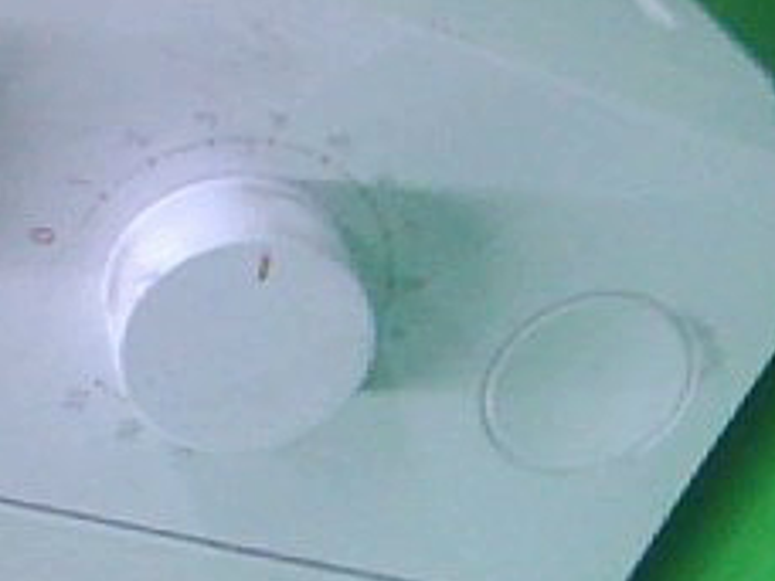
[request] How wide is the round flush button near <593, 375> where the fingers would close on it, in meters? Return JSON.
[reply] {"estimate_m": 0.034}
